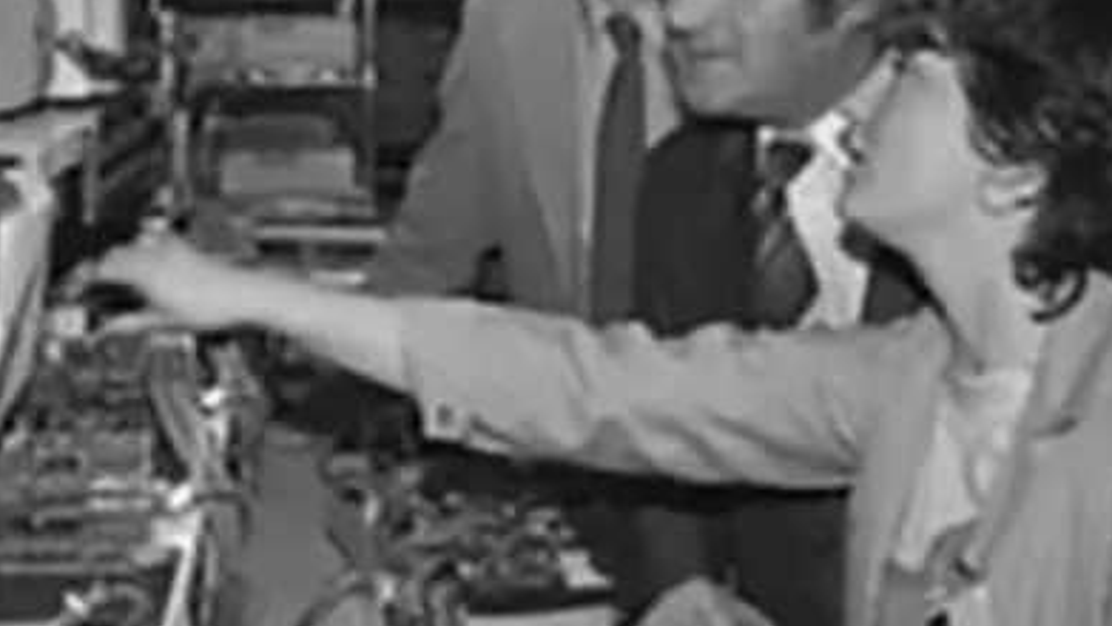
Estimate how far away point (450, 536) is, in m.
2.754
